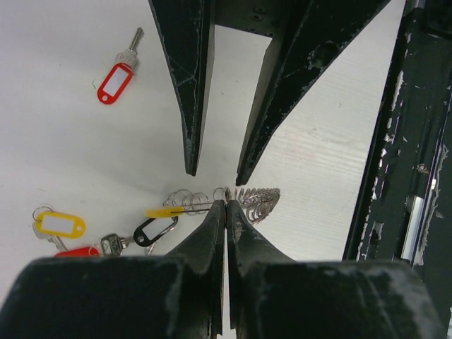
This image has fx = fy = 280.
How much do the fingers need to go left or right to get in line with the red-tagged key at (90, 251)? Left: 0.14 m
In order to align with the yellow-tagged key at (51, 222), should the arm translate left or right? Left
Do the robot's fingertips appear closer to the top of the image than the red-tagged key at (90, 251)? Yes
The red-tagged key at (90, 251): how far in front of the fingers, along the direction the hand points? 0.03 m
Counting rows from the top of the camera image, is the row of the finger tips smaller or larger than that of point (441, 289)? Smaller
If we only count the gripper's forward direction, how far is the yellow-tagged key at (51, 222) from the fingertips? 0.06 m
